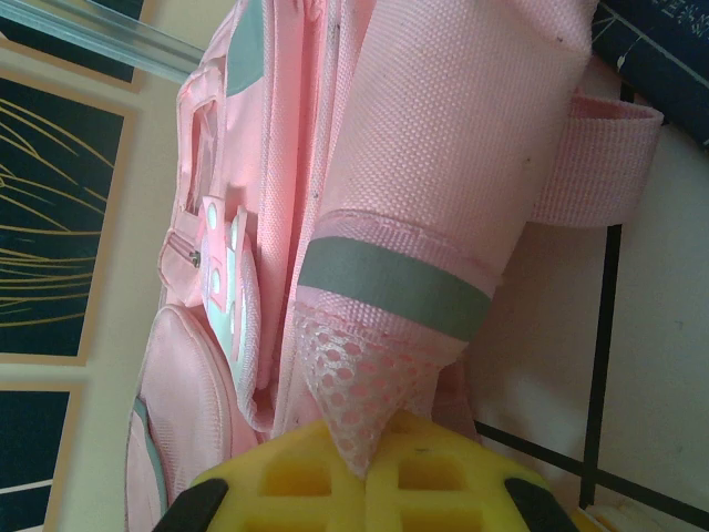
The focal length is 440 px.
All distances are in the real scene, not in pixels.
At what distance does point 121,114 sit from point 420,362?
1.982 feet

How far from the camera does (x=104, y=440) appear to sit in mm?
538

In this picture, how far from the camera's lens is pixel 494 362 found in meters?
0.153

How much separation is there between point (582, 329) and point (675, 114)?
62mm

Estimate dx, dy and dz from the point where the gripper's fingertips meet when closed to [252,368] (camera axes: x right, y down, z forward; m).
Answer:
(-0.037, -0.001, 0.058)

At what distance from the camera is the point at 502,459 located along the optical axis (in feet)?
0.222

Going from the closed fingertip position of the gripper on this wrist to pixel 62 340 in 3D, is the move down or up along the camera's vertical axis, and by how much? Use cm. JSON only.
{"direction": "down", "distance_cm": 4.9}

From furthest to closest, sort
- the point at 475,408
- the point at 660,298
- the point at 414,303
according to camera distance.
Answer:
the point at 475,408
the point at 660,298
the point at 414,303

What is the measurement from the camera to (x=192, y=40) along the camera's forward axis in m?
0.537

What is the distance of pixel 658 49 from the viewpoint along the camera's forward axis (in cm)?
11.4

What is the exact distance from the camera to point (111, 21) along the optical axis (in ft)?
1.681

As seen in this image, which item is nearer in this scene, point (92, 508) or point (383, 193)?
point (383, 193)

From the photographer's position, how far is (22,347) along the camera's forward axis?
0.499 m

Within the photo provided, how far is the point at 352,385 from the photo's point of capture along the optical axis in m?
0.071

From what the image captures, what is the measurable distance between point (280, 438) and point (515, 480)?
3.8 cm

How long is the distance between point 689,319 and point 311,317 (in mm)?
96

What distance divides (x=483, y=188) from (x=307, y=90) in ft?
0.290

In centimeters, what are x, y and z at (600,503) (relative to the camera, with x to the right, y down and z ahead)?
(6.7, 6.3, 11.7)

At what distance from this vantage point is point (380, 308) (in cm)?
7.0

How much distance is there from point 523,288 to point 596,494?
0.063 m

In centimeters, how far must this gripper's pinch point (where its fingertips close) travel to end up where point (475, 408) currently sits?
7.8

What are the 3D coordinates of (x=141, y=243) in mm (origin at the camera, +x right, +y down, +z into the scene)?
(-272, -35, 557)

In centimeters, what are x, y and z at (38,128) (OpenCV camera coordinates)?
(-36.8, -16.6, 50.5)

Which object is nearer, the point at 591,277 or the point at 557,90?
the point at 557,90

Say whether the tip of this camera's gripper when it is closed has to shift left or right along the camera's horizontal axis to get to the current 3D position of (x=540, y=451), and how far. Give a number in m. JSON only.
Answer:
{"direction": "right", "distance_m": 0.055}

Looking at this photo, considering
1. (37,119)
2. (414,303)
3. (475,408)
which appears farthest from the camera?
(37,119)
